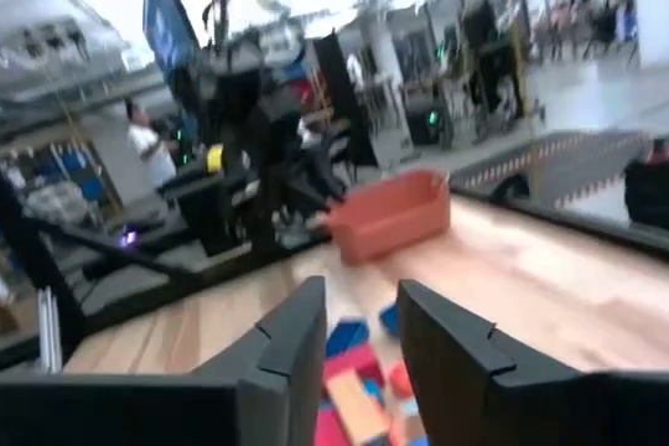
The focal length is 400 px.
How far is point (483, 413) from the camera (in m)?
0.060
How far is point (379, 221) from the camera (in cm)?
72.9
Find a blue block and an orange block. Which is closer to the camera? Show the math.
Blue block: pixel (349, 335), depth ≈ 41.2 cm
Orange block: pixel (363, 419), depth ≈ 28.1 cm
Depths: 28.1 < 41.2
Closer: orange block
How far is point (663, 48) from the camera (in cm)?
442.1
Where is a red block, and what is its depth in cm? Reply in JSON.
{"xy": [330, 423], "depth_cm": 29.9}
